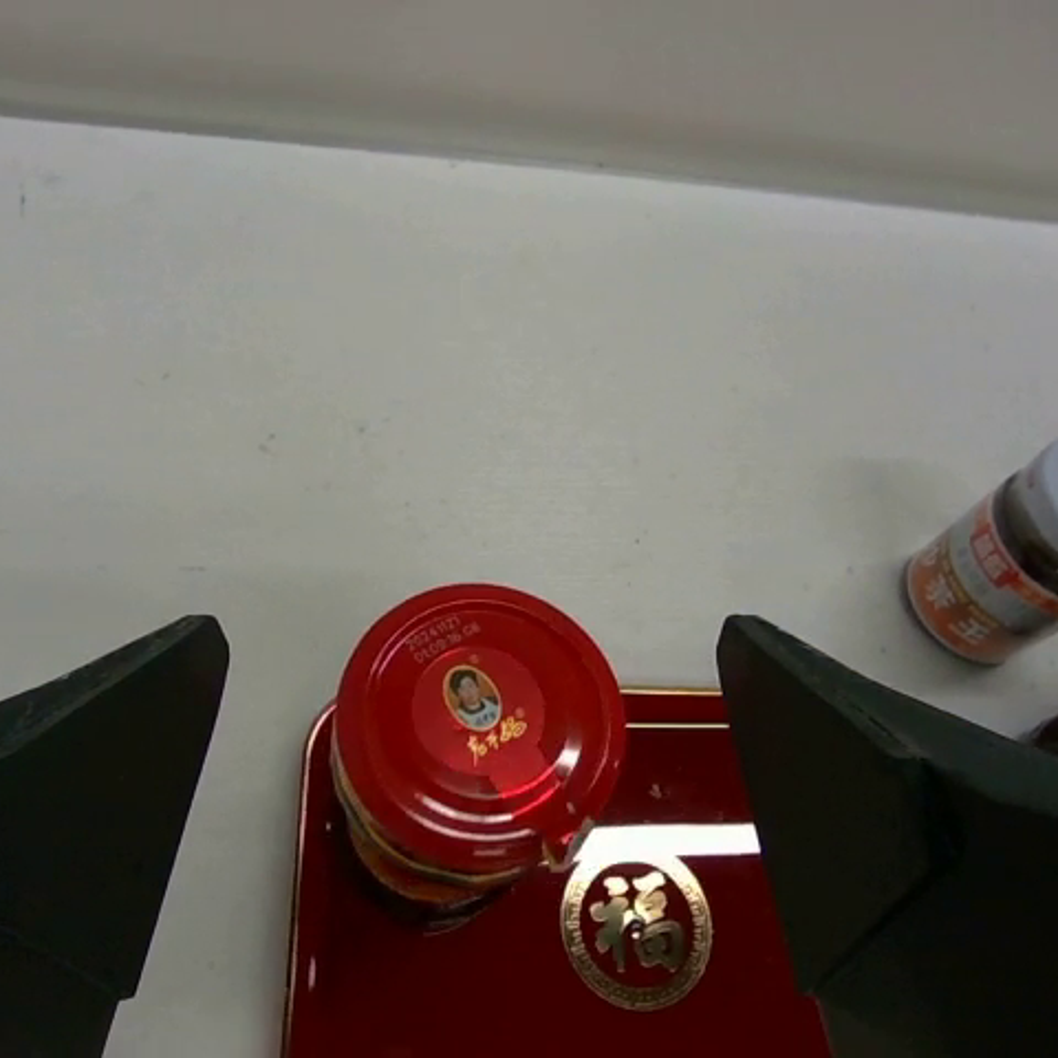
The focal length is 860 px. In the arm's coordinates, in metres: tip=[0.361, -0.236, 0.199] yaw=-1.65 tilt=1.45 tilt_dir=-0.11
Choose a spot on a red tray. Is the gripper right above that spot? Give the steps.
Red tray: at (646, 948)
Where the gripper would land: (431, 729)
Gap right in the image: about 0.095 m
Gap up in the image: about -0.026 m
Image right, in the arm's axes = (cos(yaw), sin(yaw)) = (cos(-1.65), sin(-1.65)) = (-0.079, -0.997)
Image up, in the arm's axes = (-sin(yaw), cos(yaw)) = (0.997, -0.079)
Move = gap right * image right + gap up * image up = 0.095 * (-0.079, -0.997) + (-0.026) * (0.997, -0.079) = (-0.033, -0.093) m
Goal = tip + move = (0.361, -0.236) + (-0.033, -0.093) = (0.328, -0.329) m
Distance to move = sqrt((-0.033)^2 + (-0.093)^2) = 0.099 m
Lined up (within 0.02 m)? 0.099 >= 0.02, so no
